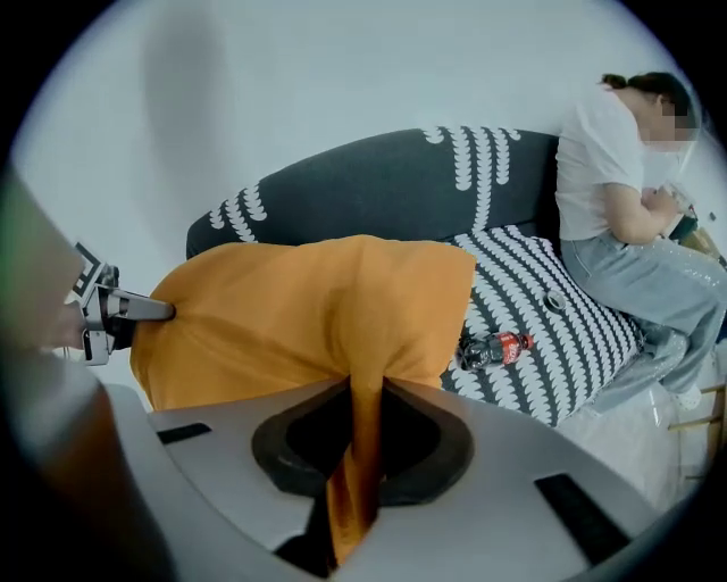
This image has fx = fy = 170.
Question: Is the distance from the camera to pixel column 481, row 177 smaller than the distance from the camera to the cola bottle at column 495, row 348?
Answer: Nope.

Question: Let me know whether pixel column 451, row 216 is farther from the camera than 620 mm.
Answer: Nope.

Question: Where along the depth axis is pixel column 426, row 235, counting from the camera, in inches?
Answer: Approximately 19 in.

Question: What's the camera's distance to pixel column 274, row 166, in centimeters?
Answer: Approximately 35 cm.

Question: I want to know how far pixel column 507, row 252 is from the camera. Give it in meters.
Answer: Approximately 0.41 m.

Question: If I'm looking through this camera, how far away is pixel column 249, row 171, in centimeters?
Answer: Approximately 34 cm.

